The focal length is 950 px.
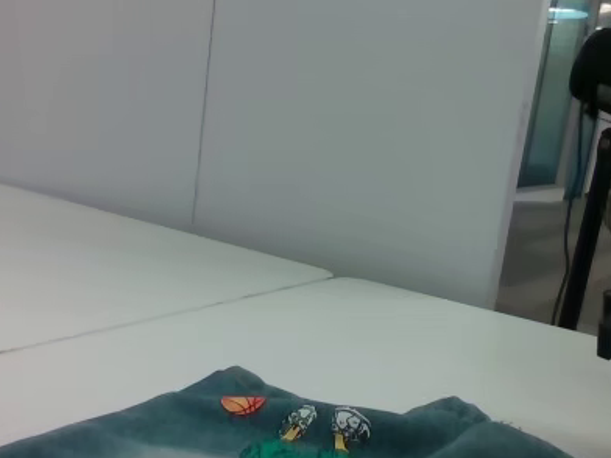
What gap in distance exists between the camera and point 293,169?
3.550ft

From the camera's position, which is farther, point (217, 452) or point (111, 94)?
point (111, 94)

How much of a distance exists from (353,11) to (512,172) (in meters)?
0.243

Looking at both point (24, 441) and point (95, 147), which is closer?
point (24, 441)

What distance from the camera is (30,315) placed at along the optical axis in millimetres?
732

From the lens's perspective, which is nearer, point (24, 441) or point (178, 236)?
point (24, 441)

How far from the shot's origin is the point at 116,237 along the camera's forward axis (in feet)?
3.514

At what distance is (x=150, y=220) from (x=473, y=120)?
429 millimetres

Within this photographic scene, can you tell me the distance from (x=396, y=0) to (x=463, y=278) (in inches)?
11.71

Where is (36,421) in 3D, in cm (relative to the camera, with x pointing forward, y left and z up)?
(53.4, 15.3, -10.9)

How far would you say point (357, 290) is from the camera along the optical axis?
3.161ft

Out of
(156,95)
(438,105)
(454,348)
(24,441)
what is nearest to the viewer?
(24,441)

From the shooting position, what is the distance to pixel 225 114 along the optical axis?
1.118m

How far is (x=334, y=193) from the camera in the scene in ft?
3.479

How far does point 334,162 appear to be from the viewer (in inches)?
41.60

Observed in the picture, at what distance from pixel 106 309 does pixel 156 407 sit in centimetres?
23.0

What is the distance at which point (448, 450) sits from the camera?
0.470 meters

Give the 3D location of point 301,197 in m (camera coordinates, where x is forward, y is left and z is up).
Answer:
(1.080, 0.004, 0.036)

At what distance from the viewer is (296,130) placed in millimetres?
1075

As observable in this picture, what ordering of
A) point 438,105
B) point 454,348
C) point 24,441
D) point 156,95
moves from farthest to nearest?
point 156,95 → point 438,105 → point 454,348 → point 24,441

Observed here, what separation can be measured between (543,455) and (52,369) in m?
0.314

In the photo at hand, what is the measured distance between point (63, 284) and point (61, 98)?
0.461 metres

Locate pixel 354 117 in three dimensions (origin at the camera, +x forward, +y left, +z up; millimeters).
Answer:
(1040, -53, 121)
